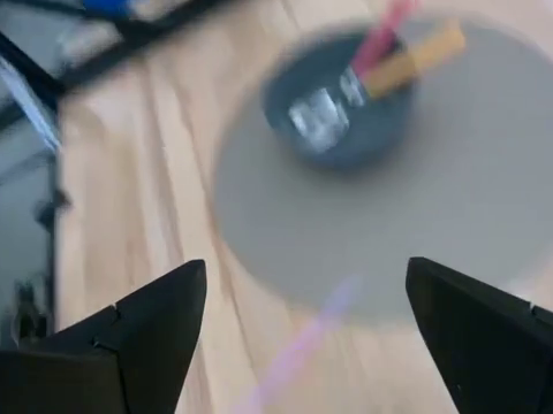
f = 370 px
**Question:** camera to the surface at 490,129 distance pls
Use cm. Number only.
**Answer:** 36.7

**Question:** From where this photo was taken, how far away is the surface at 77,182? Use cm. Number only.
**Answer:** 55.4

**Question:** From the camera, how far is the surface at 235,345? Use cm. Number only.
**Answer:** 35.9

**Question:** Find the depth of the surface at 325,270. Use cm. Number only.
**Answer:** 36.2

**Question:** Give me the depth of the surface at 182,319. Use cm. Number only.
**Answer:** 8.5

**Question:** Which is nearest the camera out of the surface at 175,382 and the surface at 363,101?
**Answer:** surface at 175,382

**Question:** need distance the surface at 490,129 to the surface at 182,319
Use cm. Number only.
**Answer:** 37.9

